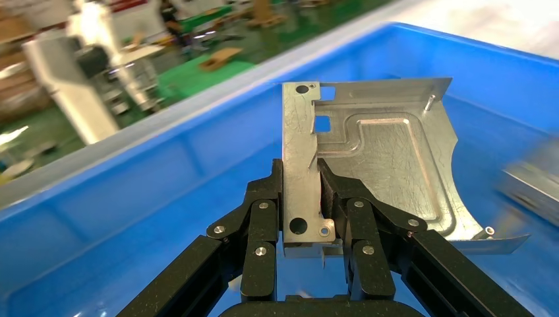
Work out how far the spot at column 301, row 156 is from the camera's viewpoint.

About 16.7 cm

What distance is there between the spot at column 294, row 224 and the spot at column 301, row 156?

About 4.1 cm

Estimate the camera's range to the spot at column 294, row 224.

About 14.8 cm

